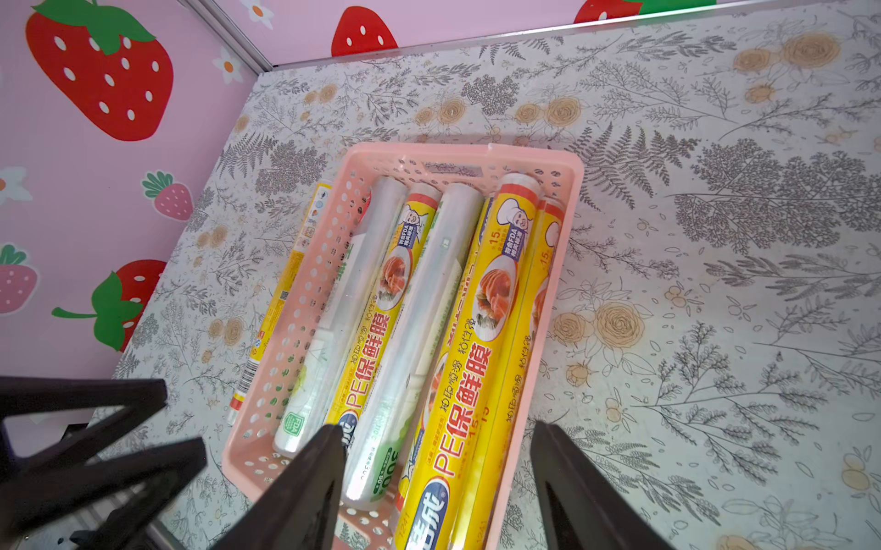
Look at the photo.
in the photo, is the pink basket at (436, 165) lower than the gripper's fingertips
No.

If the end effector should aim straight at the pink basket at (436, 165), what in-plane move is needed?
1 mm left / 35 mm up.

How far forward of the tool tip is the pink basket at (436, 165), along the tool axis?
273 mm.

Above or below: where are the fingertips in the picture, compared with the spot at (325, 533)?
Above.

